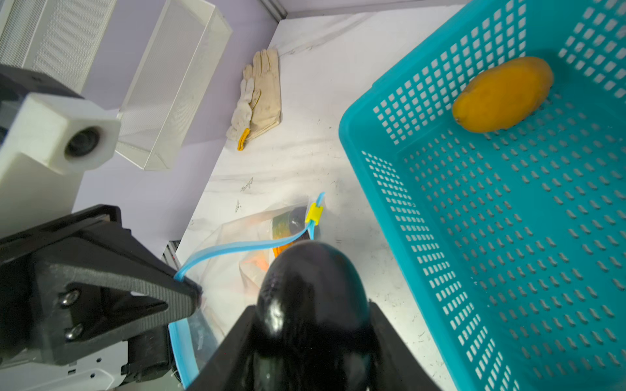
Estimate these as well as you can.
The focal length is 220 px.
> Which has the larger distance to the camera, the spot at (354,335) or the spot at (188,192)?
My answer is the spot at (188,192).
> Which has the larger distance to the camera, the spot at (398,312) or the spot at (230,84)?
My answer is the spot at (230,84).
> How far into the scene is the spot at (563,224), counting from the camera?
That's 219 mm.
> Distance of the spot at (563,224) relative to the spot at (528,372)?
roughly 139 mm
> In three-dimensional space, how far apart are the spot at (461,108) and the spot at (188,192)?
Somewhere around 697 mm.
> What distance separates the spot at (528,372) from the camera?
Maybe 211 mm.
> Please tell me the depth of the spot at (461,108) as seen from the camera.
It's roughly 253 mm from the lens.
